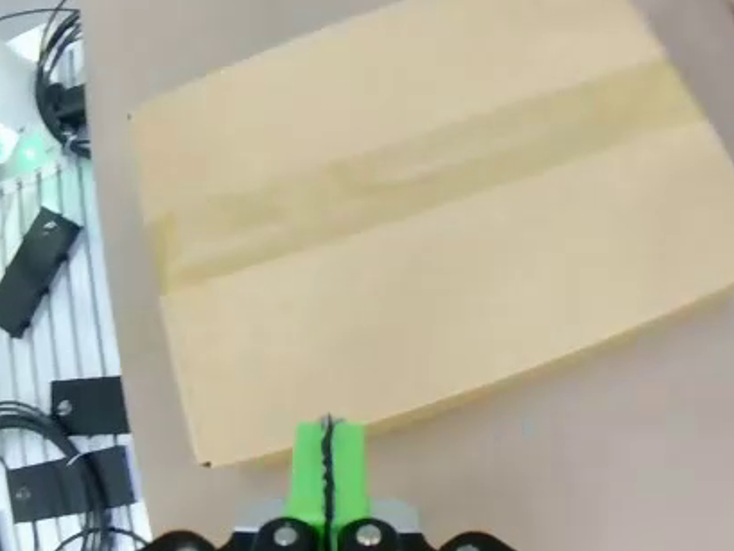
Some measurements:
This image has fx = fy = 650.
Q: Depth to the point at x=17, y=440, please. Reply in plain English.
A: Measured from the camera, the point at x=17, y=440 is 614 millimeters away.
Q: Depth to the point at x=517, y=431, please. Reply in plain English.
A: Measured from the camera, the point at x=517, y=431 is 416 millimeters away.
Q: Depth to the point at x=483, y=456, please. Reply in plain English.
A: Measured from the camera, the point at x=483, y=456 is 415 millimeters away.
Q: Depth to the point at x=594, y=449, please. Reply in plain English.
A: Measured from the camera, the point at x=594, y=449 is 406 millimeters away.
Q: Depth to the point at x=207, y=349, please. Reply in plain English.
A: Measured from the camera, the point at x=207, y=349 is 353 millimeters away.
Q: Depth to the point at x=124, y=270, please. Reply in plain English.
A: Measured from the camera, the point at x=124, y=270 is 491 millimeters away.
